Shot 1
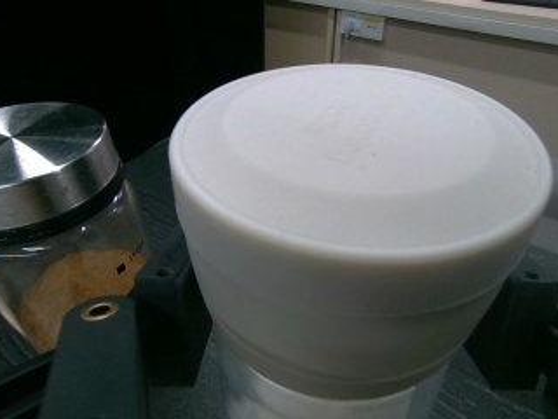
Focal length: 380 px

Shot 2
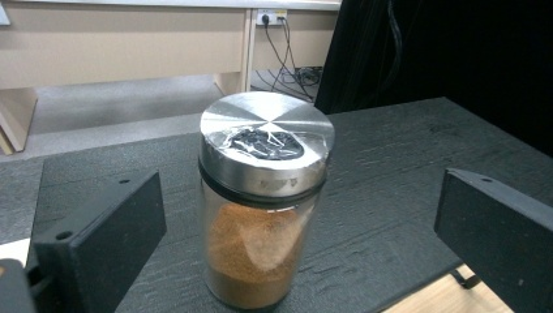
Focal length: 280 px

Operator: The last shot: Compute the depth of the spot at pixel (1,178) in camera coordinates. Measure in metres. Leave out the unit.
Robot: 1.22
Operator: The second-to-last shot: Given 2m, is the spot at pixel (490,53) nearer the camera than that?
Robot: yes
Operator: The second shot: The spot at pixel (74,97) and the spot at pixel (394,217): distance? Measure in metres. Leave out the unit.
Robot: 2.10
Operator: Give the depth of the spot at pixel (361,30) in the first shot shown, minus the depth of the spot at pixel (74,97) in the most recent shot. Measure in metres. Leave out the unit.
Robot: -0.25
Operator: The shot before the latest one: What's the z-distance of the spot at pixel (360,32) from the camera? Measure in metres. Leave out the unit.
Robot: 1.52
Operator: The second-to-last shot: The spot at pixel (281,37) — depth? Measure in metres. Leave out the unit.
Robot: 1.77
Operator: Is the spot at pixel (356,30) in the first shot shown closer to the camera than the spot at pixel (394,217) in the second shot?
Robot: no
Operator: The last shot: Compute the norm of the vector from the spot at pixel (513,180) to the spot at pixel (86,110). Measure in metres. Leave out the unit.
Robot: 1.98
